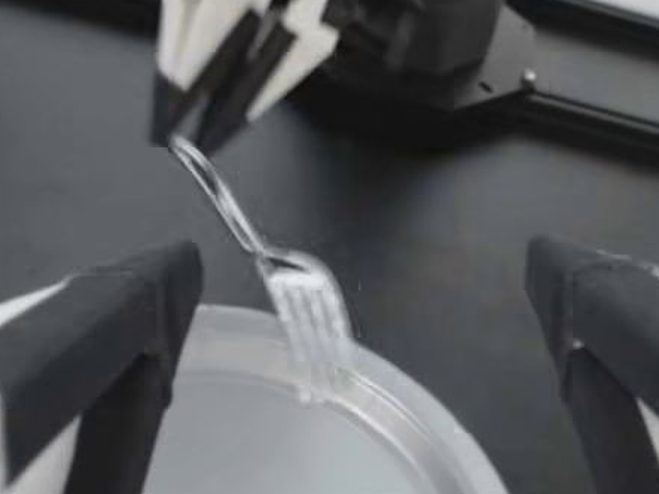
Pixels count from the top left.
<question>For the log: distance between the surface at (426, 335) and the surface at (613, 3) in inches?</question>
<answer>17 inches</answer>
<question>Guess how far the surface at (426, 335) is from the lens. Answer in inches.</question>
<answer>19 inches</answer>
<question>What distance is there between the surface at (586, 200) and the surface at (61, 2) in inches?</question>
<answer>15 inches</answer>
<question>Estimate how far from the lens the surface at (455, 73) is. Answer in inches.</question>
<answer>25 inches</answer>
